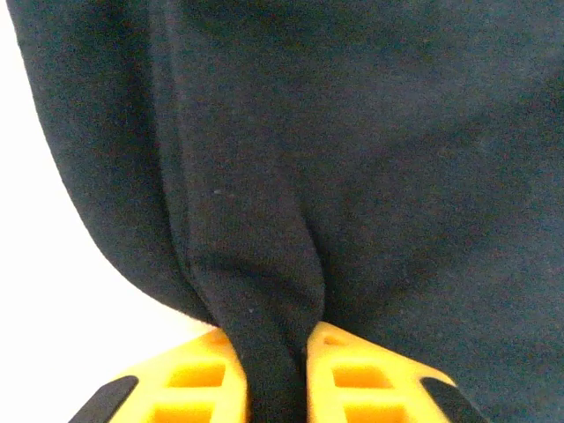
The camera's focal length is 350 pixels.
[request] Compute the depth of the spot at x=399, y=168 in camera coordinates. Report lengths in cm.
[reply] Somewhere near 8.9 centimeters.
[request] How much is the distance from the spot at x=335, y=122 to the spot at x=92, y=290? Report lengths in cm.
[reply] Around 7.6 centimeters, point to point.
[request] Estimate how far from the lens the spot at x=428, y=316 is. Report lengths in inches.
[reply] Its depth is about 3.6 inches.
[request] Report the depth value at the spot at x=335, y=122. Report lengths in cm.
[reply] Looks like 8.4 centimeters.
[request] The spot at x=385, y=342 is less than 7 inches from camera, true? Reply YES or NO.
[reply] YES
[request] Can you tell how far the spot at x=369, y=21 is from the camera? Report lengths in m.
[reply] Estimated at 0.084 meters.
